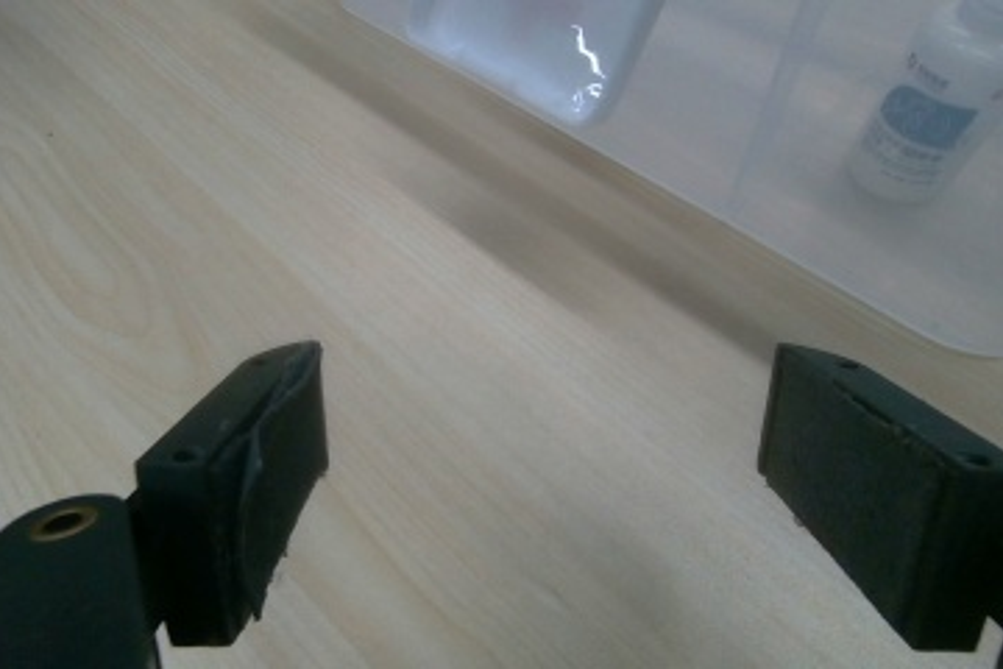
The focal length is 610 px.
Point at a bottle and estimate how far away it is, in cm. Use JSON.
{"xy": [948, 96], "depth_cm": 15.4}
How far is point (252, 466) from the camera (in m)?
0.071
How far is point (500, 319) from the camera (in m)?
0.184
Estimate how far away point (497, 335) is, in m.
0.182
